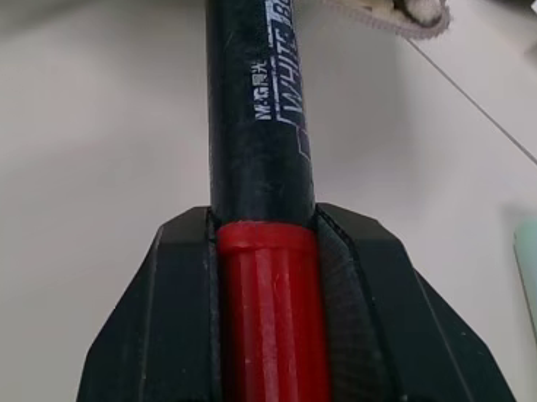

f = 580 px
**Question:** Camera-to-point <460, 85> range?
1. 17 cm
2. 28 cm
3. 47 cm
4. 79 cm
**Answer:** 2. 28 cm

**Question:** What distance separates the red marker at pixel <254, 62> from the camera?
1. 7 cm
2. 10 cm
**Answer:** 2. 10 cm

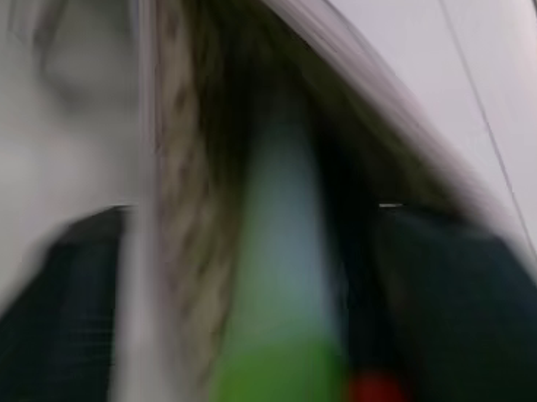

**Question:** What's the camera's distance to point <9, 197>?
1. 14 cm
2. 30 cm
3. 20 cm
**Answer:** 1. 14 cm

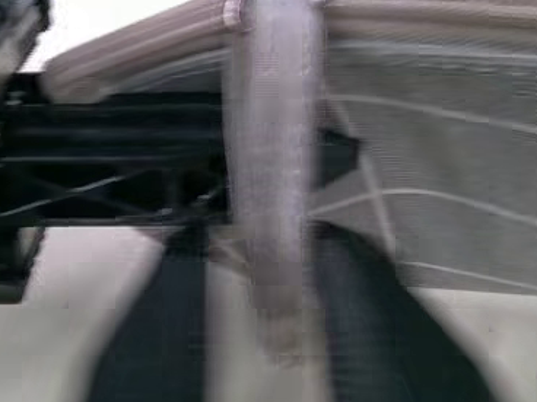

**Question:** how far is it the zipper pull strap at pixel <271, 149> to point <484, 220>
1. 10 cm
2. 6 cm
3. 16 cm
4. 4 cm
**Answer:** 2. 6 cm

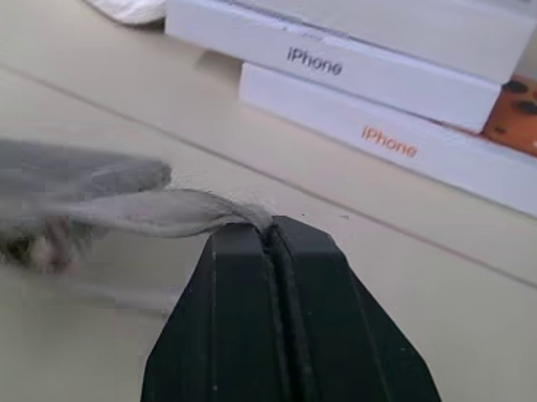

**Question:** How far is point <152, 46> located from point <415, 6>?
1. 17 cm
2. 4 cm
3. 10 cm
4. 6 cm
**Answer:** 1. 17 cm

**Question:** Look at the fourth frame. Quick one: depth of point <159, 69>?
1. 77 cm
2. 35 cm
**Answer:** 2. 35 cm

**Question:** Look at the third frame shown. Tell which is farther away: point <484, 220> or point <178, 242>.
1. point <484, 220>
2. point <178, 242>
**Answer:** 1. point <484, 220>

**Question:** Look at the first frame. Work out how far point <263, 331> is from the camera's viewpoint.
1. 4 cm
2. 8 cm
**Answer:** 2. 8 cm

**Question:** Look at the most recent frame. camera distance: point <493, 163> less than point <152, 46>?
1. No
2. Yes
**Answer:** 2. Yes

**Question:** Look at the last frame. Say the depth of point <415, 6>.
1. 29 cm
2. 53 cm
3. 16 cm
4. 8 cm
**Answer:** 1. 29 cm

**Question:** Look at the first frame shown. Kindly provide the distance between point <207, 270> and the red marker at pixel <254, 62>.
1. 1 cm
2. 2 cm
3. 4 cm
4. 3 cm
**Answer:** 3. 4 cm

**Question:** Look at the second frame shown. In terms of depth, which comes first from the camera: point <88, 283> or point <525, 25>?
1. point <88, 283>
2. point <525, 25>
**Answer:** 1. point <88, 283>

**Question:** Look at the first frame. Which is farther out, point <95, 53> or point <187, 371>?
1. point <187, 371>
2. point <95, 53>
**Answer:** 2. point <95, 53>

